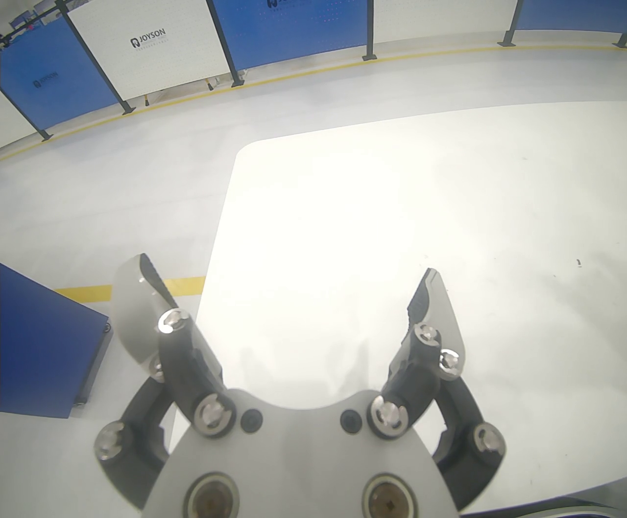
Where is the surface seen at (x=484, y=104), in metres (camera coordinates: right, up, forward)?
(1.334, 1.139, 1.634)

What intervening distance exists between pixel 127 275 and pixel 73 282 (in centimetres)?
189.2

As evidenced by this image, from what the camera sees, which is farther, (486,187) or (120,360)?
(120,360)

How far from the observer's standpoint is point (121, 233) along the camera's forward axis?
1.531 meters

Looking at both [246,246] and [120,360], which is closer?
[246,246]

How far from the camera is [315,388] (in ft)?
0.783

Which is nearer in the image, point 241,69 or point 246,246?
point 246,246

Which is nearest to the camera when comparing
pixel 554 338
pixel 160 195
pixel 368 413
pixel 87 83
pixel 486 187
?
pixel 368 413

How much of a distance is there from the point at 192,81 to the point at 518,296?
3.549 meters

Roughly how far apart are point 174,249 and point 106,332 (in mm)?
551

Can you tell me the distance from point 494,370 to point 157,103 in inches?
149.13

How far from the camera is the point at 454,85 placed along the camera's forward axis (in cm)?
184.9

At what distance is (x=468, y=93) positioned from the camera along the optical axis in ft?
5.732

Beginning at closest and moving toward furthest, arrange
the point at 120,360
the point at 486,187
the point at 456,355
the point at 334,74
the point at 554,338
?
the point at 456,355 < the point at 554,338 < the point at 486,187 < the point at 120,360 < the point at 334,74

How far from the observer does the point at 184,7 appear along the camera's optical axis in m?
2.006

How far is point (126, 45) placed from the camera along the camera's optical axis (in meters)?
2.264

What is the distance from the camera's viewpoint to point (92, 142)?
2.509 metres

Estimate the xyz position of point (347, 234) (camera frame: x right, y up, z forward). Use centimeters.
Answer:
(6.2, 3.6, 34.3)

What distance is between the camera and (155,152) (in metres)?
2.057

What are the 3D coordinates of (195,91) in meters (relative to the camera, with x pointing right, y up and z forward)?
(-1.305, 2.000, 2.717)

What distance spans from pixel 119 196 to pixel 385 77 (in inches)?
99.12

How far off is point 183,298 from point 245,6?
2.686 meters

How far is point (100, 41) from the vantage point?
7.257 feet
